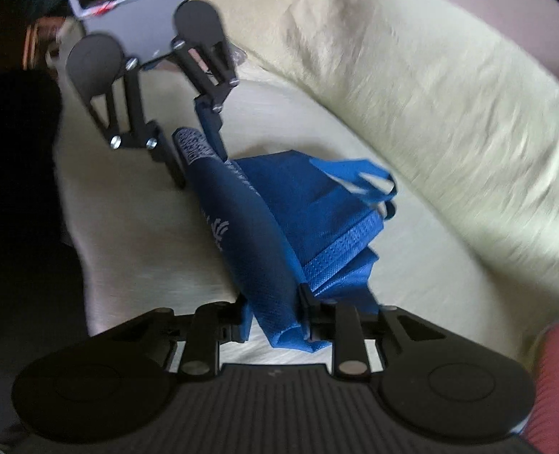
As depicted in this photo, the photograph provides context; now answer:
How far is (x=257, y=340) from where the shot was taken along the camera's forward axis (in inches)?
6.37

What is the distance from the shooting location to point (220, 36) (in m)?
0.15

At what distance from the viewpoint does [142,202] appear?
0.19 m

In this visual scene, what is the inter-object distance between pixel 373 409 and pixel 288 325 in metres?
0.07

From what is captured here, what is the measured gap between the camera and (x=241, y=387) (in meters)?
0.05

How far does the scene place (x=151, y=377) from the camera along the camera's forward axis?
5.0 centimetres

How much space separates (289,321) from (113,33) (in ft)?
0.59

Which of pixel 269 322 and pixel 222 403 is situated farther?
pixel 269 322

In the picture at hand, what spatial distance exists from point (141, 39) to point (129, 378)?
6.46 inches

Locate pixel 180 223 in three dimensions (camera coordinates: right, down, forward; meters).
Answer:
(-0.077, -0.003, 0.198)

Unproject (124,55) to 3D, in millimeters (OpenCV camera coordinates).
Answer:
(-89, -99, 111)

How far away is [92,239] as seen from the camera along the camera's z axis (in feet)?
0.52

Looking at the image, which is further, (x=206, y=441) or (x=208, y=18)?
(x=208, y=18)

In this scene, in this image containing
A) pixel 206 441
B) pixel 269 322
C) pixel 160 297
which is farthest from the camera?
pixel 160 297

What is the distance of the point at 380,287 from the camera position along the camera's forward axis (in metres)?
0.24

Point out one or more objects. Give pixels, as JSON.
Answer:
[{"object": "back cushion", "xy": [442, 103]}]

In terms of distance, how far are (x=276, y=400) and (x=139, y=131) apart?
15.9 centimetres

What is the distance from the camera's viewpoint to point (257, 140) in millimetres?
311
